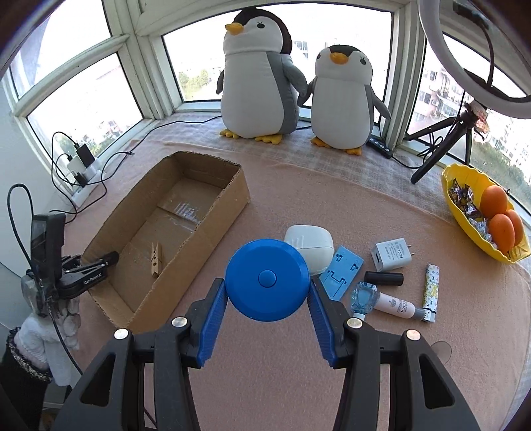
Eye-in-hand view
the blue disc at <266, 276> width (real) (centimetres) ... 4.8
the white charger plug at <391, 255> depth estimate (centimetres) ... 21.9
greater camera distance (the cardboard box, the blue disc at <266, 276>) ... cardboard box
